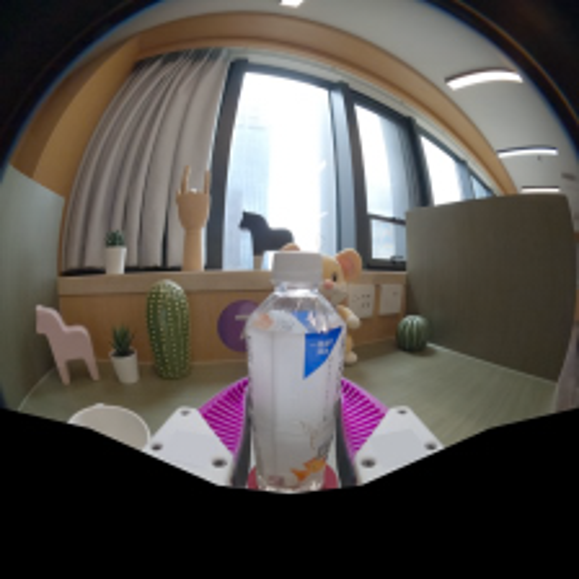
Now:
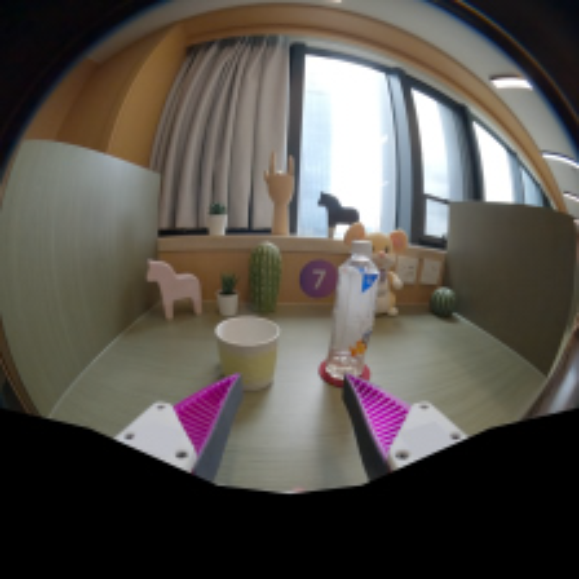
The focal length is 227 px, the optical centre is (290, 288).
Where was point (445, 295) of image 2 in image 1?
[416, 324]
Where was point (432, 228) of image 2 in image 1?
[379, 252]
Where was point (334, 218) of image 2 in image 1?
[261, 243]
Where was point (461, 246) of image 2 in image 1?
[426, 261]
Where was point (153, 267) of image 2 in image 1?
[41, 316]
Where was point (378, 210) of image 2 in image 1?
[317, 242]
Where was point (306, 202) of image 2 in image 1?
[230, 230]
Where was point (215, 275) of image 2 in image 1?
[114, 327]
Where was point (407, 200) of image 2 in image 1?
[349, 223]
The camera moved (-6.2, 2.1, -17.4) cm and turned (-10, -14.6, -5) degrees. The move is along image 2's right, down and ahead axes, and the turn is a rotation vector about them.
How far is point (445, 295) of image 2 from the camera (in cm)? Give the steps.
Same point in image 1: (416, 324)
Lens distortion: too large to triangulate
Depth by eye ≈ 59.4 cm
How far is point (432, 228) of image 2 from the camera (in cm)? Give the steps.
Same point in image 1: (379, 252)
Lens distortion: too large to triangulate
Depth by eye ≈ 124.6 cm
